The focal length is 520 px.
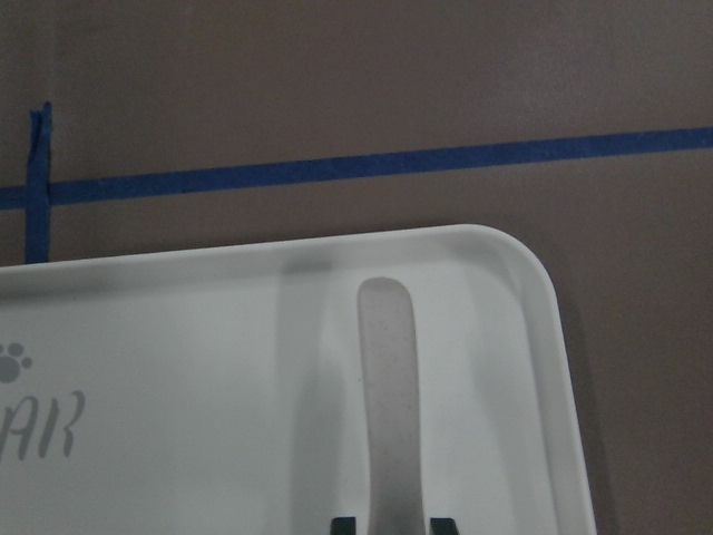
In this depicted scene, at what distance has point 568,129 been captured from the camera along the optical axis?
22.8 centimetres

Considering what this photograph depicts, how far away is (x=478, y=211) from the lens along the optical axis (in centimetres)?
22.0

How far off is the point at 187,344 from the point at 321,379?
5.4cm

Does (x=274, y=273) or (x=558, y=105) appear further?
(x=558, y=105)

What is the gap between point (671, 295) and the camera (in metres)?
0.214

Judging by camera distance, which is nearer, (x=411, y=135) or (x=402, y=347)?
(x=402, y=347)

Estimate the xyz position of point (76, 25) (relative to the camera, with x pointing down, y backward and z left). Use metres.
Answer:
(-0.111, -0.234, 0.127)

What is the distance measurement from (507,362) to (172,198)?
15.3 centimetres

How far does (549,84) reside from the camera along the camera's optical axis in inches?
9.16

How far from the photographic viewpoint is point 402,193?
8.70 inches

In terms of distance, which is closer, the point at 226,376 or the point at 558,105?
the point at 226,376

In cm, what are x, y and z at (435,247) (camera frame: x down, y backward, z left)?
(-0.9, -20.9, -3.1)

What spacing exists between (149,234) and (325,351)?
8.8 cm

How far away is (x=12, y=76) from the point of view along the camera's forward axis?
228 mm

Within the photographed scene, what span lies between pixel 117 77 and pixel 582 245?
0.215 m

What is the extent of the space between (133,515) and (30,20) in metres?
0.219

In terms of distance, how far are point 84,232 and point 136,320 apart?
45 millimetres

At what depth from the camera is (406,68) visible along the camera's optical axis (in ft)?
0.765

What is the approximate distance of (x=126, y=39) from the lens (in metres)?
0.233

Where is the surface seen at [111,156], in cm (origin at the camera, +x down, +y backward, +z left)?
(-4.9, -22.2, 10.5)

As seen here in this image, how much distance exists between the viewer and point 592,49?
0.777ft
